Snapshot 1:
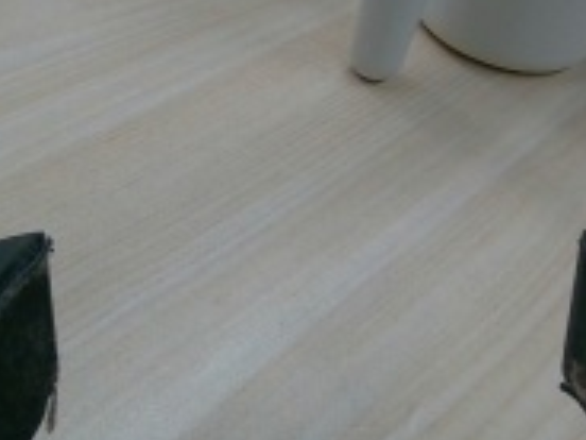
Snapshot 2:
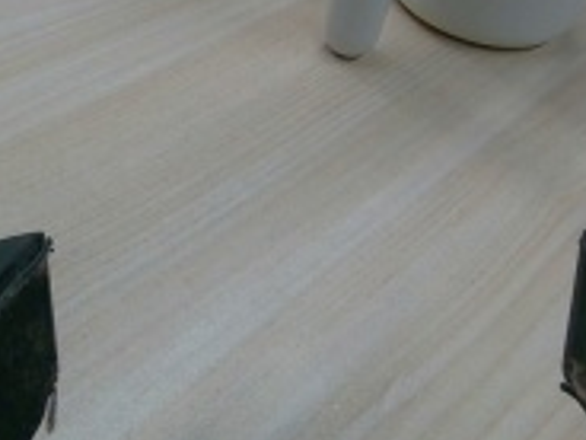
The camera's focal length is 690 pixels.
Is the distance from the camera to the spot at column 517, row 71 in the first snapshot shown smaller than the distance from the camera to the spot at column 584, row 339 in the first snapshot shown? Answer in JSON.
{"value": false}
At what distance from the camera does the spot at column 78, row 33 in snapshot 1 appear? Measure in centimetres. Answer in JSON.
{"value_cm": 22.0}
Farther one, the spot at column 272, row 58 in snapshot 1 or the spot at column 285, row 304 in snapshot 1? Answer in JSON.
{"value": "spot at column 272, row 58 in snapshot 1"}
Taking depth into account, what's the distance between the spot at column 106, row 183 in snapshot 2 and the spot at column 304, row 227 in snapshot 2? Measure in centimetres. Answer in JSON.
{"value_cm": 5.2}
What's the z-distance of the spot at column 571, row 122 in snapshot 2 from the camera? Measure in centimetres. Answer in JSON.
{"value_cm": 22.8}
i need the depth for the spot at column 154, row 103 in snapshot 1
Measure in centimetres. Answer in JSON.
{"value_cm": 20.6}
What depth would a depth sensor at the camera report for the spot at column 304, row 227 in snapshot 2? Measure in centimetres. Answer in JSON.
{"value_cm": 17.8}
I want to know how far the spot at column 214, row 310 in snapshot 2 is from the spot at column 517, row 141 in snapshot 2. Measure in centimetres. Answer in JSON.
{"value_cm": 11.4}
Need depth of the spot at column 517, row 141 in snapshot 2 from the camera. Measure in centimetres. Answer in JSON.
{"value_cm": 21.7}
